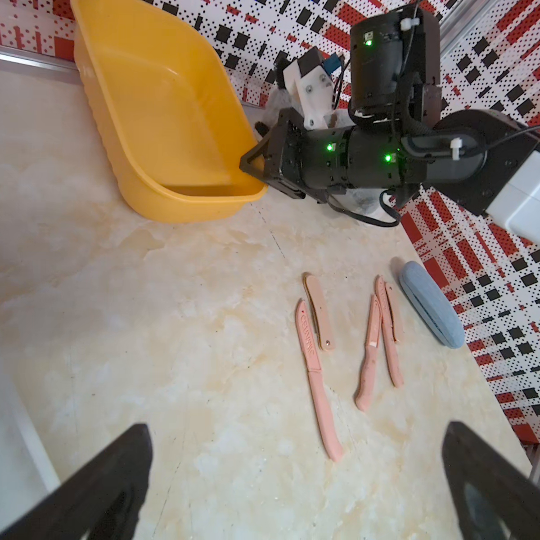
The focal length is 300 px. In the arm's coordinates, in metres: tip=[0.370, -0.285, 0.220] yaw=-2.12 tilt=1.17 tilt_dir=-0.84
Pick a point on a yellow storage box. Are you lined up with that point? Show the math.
Yellow storage box: pixel (177, 206)
Spot straight below the gripper: (149, 471)
Error right in the image ≈ -0.037 m (as if seen from straight overhead; perspective puts the point's pixel right of the landing spot)
Error up in the image ≈ 0.200 m
Image right, in the arm's axes = (cos(yaw), sin(yaw)) = (cos(-2.12), sin(-2.12)) = (-0.522, -0.853)
Image up, in the arm's axes = (-sin(yaw), cos(yaw)) = (0.853, -0.522)
Move = error right × image right + error up × image up = -0.037 × (-0.522, -0.853) + 0.200 × (0.853, -0.522) = (0.190, -0.073) m
Target = tip + move = (0.370, -0.285) + (0.190, -0.073) = (0.560, -0.358) m
Distance to move = √(0.190² + (-0.073)²) = 0.204 m
Lined up (within 0.02 m)? 0.204 ≥ 0.02, so no
